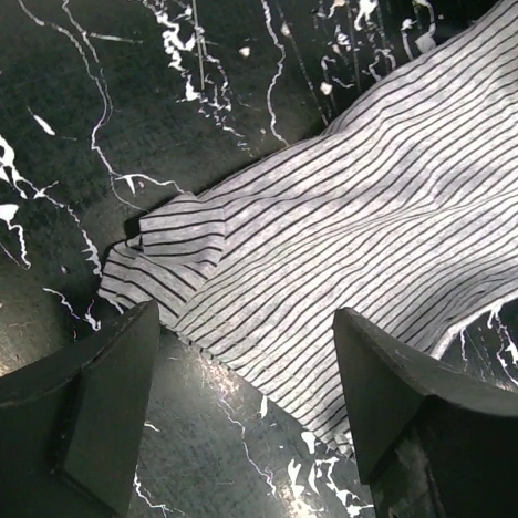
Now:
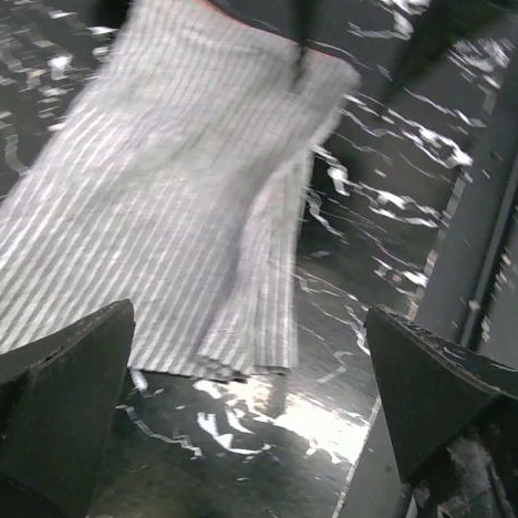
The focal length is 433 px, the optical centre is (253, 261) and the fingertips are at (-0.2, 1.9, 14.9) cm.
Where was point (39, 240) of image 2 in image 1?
[277, 243]
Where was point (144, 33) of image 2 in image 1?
[470, 56]
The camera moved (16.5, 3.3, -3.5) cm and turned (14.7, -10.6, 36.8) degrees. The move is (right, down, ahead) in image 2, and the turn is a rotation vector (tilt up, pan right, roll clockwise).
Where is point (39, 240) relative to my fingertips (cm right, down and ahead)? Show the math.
In image 1: (277, 243)
Lens distortion: small
Without the rotation = (277, 243) rotated by (-14.7, 10.6, -36.8) degrees = (374, 312)
Parallax in x = 374 − 39 = 335 px
Pixels from centre = 374 − 253 = 121 px
Depth = (focal length × move right − pixels from centre × move ahead) ÷ parallax = (433 × 16.5 − 121 × (-3.5)) ÷ 335 = (7144.5 − (-423.5)) ÷ 335 = 7568 ÷ 335 = 22.6 cm
Right of the camera = (x − centre x) × depth ÷ focal length = (39 − 253) × 22.6 ÷ 433 = -11.2 cm
Down from the camera = (y − centre y) × depth ÷ focal length = (240 − 261) × 22.6 ÷ 433 = -1.1 cm
Offset = (right, down, depth) − fingertips = (-11.2, -1.1, 22.6) − (-0.2, 1.9, 14.9) = (-11.0, -3.0, 7.7) cm
Between the fingers? no
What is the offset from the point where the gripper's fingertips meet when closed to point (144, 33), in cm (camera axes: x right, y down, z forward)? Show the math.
In image 1: (470, 56)
Lens distortion: small
Without the rotation = (470, 56) rotated by (-14.7, 10.6, -36.8) degrees = (408, 57)
Parallax in x = 408 − 144 = 264 px
Pixels from centre = 408 − 253 = 155 px
Depth = (focal length × move right − pixels from centre × move ahead) ÷ parallax = (433 × 16.5 − 155 × (-3.5)) ÷ 264 = (7144.5 − (-542.5)) ÷ 264 = 7687 ÷ 264 = 29.1 cm
Right of the camera ≈ -7.4 cm
Down from the camera ≈ -15.5 cm
Offset = (right, down, depth) − fingertips = (-7.4, -15.5, 29.1) − (-0.2, 1.9, 14.9) = (-7.2, -17.4, 14.2) cm
Between the fingers? no
